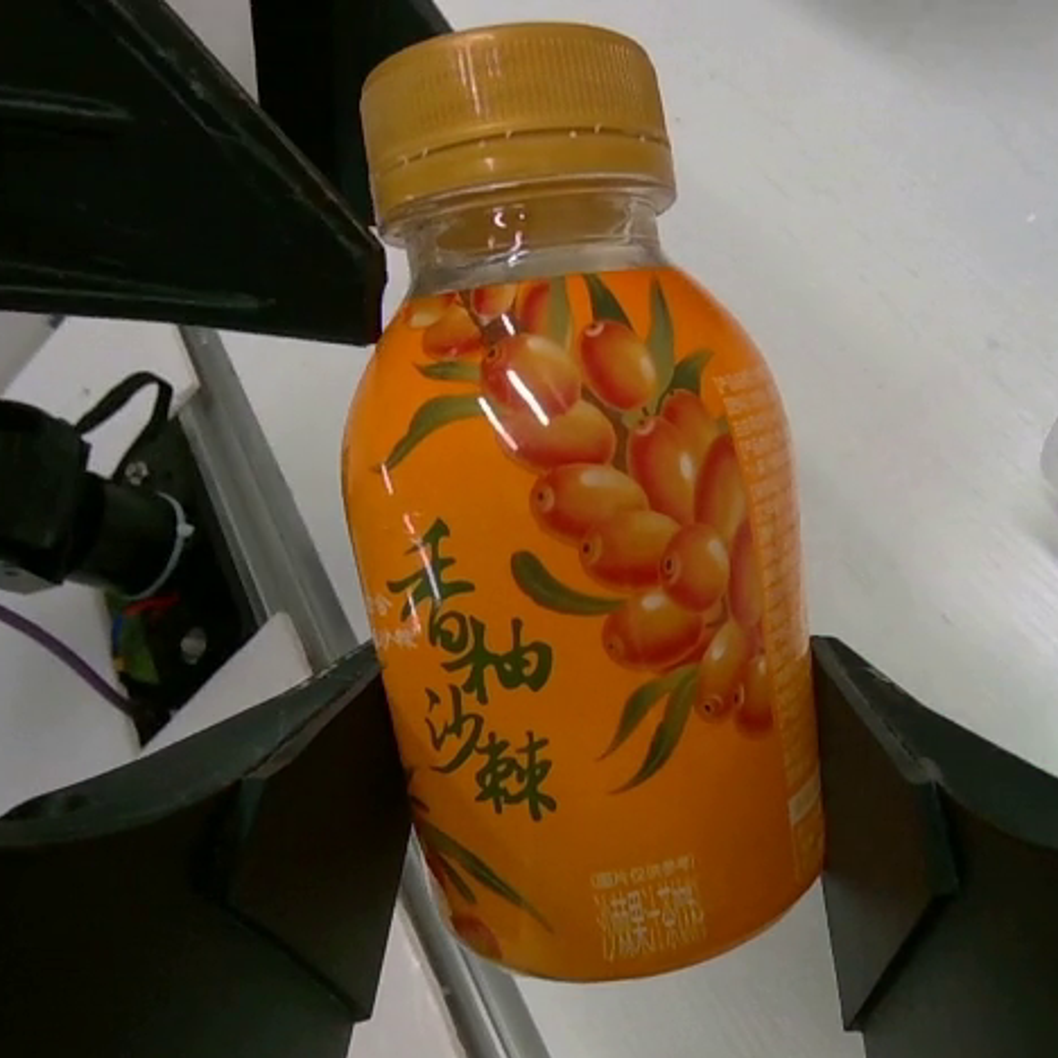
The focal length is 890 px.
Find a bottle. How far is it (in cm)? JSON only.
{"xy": [573, 491], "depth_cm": 10.1}
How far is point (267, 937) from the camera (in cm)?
8.6
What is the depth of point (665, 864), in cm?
10.9
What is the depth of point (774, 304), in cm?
39.1
